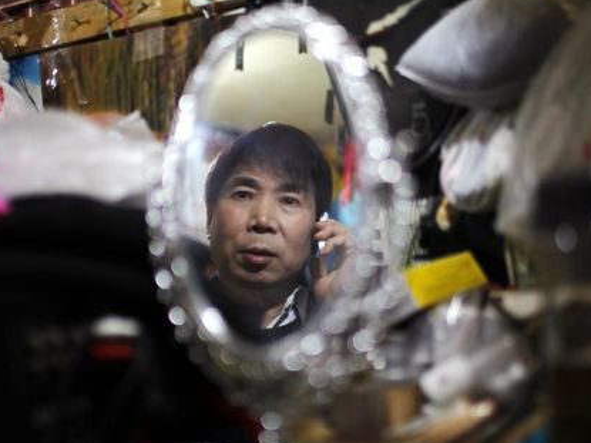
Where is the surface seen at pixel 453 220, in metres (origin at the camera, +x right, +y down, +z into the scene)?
(0.22, 0.00, 1.19)

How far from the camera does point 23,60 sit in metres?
1.72

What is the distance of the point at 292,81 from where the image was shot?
1153mm

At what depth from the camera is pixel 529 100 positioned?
3.00 ft

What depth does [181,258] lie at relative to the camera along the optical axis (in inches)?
35.4

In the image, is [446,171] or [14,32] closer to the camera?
[446,171]

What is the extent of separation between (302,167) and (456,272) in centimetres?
26

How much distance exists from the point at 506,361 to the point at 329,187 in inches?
13.8

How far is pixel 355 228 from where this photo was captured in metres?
0.99

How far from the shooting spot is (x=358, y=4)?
1.28m

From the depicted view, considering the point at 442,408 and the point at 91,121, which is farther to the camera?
the point at 91,121

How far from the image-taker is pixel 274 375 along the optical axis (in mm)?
845

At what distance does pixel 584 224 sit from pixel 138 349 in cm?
43

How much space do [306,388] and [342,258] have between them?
0.21 metres

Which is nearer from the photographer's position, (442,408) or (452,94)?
(442,408)

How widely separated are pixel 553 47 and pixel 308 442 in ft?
1.72

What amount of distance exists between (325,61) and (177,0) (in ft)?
1.98

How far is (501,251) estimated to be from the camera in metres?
1.14

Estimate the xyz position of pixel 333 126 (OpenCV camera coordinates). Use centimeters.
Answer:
(5, -12, 108)

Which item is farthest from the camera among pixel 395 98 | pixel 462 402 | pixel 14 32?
pixel 14 32

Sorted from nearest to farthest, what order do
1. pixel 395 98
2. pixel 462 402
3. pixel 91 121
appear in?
pixel 462 402 → pixel 91 121 → pixel 395 98

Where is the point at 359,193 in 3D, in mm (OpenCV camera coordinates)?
(71, -31, 972)

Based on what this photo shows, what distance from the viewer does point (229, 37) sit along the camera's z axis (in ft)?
3.29
